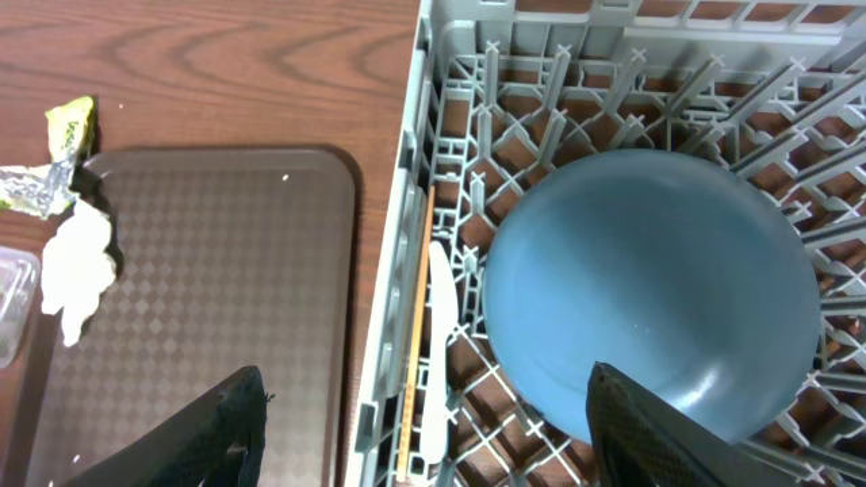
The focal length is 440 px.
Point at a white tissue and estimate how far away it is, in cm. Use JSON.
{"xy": [76, 261], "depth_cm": 40.9}
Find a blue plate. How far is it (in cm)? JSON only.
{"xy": [651, 277], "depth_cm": 23.8}
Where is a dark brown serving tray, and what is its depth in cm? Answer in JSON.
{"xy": [223, 302], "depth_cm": 40.1}
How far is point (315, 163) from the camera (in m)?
0.421
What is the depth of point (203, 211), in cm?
42.3
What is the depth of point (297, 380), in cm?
37.9
